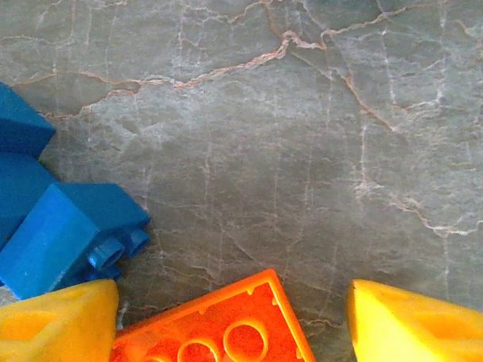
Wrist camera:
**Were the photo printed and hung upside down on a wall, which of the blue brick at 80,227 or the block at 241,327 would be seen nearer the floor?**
the blue brick

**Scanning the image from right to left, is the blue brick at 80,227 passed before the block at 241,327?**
no

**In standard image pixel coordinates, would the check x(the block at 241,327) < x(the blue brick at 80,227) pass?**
no

